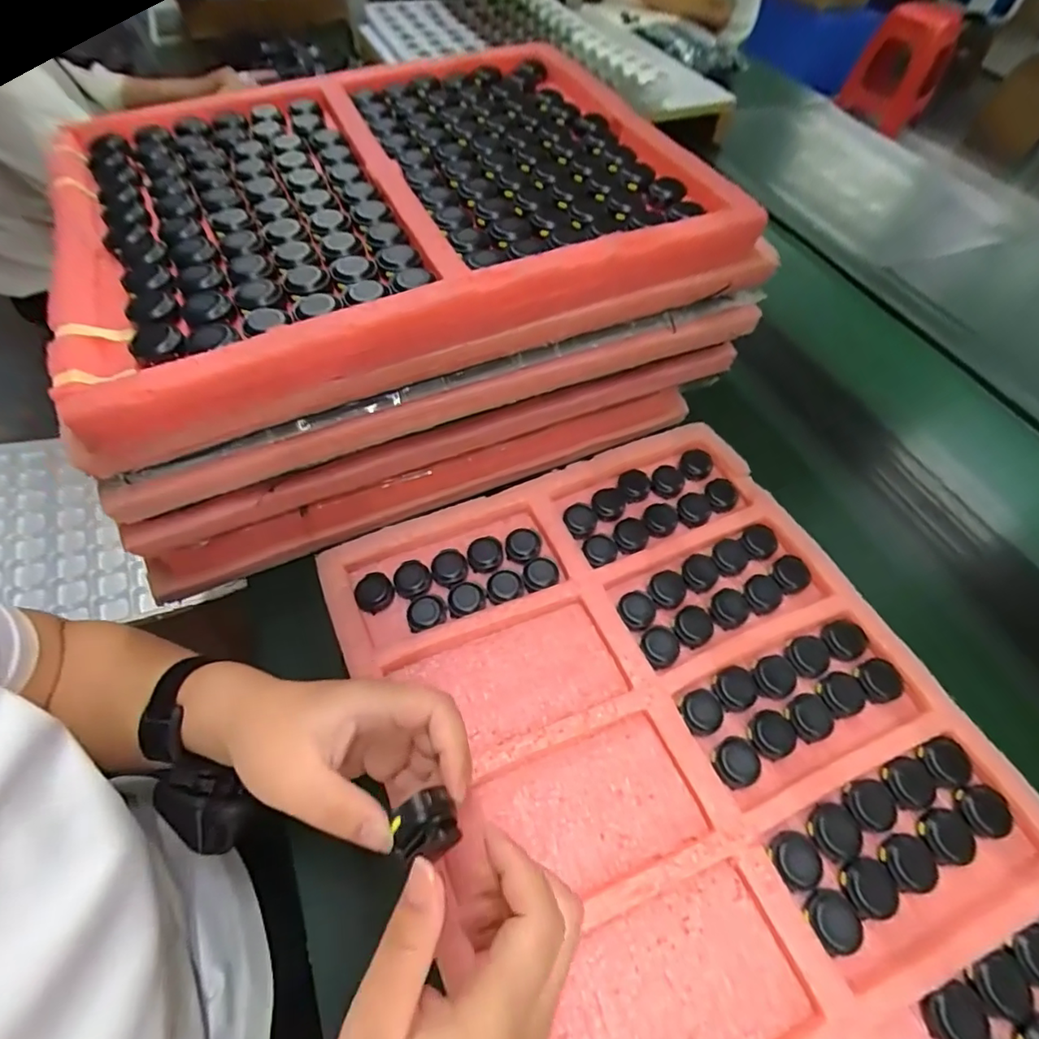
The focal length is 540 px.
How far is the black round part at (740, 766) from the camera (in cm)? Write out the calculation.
Endpoints: (736, 736), (736, 790)
True span ≈ 3.6 cm
Apparent span = 790 - 736 = 54 px
Depth = focal length · true span / apparent span = 540 · 3.6 / 54 = 36.0 cm
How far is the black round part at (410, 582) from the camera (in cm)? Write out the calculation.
Endpoints: (412, 560), (412, 600)
True span ≈ 3.2 cm
Apparent span = 600 - 560 = 40 px
Depth = focal length · true span / apparent span = 540 · 3.2 / 40 = 43.2 cm
